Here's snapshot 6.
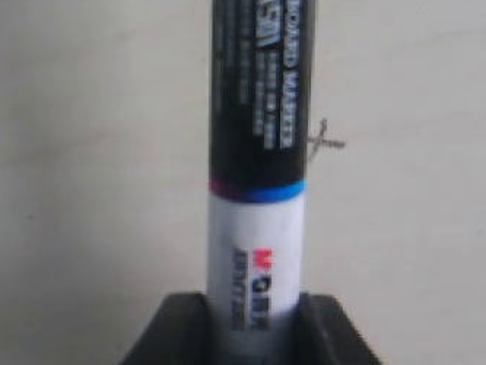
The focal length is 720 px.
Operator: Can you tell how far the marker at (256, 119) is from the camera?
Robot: 94 millimeters.
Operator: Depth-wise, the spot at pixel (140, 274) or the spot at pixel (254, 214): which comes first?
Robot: The spot at pixel (254, 214).
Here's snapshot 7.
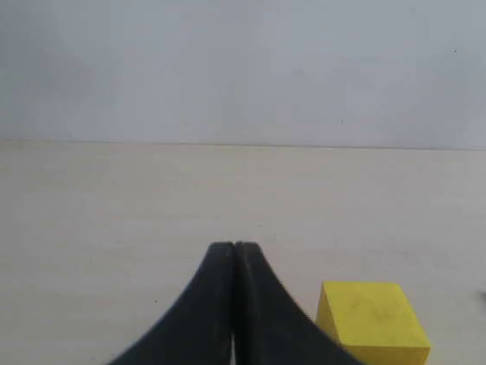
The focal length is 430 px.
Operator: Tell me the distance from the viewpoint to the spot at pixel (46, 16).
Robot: 552 millimeters.
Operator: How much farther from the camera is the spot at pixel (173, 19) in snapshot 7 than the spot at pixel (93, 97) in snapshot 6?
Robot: 428 millimeters.
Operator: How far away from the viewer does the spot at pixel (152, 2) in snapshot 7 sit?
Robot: 547 millimeters.
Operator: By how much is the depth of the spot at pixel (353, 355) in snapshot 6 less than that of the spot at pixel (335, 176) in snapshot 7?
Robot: 508 millimeters.
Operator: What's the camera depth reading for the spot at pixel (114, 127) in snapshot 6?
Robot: 133 millimeters.
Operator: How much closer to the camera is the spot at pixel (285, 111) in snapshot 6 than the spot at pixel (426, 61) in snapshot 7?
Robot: 515 millimeters.
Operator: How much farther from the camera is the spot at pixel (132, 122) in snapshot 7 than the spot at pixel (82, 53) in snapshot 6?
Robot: 512 millimeters.
